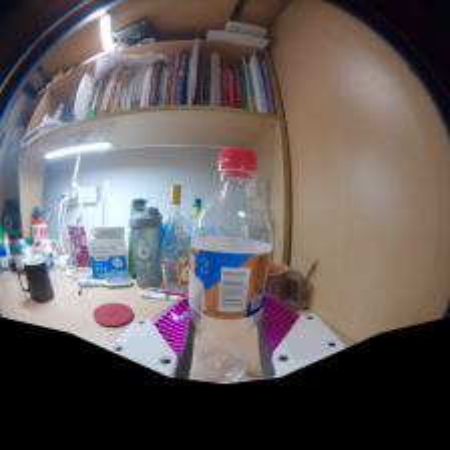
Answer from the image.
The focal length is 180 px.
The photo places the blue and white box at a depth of 44 centimeters.
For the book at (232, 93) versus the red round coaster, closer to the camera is the red round coaster.
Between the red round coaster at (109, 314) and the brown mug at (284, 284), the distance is 38 centimeters.
